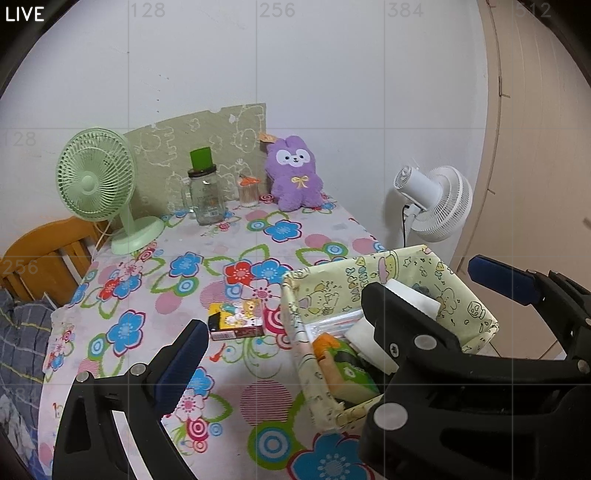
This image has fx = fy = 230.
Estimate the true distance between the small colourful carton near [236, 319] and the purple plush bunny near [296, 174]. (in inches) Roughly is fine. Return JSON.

{"value_in": 16}

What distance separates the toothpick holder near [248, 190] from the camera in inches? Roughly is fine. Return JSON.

{"value_in": 23}

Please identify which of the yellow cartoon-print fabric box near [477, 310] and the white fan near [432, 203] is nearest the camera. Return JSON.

{"value": "yellow cartoon-print fabric box"}

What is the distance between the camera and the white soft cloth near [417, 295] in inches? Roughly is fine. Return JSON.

{"value_in": 8}

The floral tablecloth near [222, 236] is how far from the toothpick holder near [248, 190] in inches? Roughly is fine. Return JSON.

{"value_in": 6}

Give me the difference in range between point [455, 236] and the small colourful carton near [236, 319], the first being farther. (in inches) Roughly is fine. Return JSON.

{"value_in": 31}

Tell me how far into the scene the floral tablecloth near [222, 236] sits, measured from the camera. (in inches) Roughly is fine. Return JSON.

{"value_in": 19}

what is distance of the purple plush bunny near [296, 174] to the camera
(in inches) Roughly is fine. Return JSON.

{"value_in": 21}

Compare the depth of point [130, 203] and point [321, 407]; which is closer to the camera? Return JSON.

{"value": "point [321, 407]"}

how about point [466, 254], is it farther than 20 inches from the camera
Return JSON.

{"value": true}

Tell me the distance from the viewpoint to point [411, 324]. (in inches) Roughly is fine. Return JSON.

{"value_in": 3}

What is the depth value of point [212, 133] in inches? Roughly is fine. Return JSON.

{"value_in": 21}

